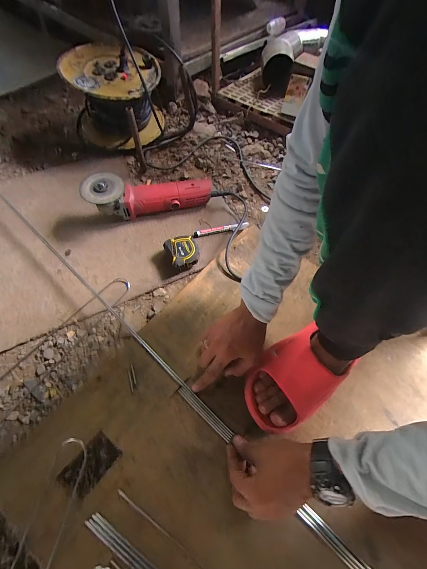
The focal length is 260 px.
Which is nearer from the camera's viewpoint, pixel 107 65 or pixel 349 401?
pixel 349 401

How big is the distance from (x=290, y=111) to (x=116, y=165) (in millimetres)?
549

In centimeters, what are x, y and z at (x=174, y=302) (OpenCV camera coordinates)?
(-7.9, 3.7, 52.6)

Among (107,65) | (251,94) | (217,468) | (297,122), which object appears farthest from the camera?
(251,94)

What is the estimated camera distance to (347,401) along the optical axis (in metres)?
0.459

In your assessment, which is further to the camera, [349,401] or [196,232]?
[196,232]

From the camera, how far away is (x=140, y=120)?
0.743 meters

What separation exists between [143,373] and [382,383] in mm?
433

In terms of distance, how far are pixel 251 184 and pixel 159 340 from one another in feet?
1.720

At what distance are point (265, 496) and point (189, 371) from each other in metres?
0.202

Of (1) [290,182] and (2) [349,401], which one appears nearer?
(1) [290,182]

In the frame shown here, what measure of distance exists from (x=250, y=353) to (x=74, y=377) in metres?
0.335

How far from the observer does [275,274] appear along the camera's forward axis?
39.4 centimetres

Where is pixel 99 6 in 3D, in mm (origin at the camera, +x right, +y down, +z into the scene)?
(-222, -542, 507)

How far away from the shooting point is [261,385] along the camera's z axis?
1.392ft

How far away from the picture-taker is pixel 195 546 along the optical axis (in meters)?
0.348

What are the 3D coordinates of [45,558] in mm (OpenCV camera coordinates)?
(-198, 323, 306)

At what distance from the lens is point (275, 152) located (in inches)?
31.15

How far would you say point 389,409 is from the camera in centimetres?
45.6

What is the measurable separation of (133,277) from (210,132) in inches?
22.42

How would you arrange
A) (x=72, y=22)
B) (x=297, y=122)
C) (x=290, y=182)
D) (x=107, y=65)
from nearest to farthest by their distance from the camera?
(x=297, y=122), (x=290, y=182), (x=72, y=22), (x=107, y=65)

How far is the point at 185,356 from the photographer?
0.459 m

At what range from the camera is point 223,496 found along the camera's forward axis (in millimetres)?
374
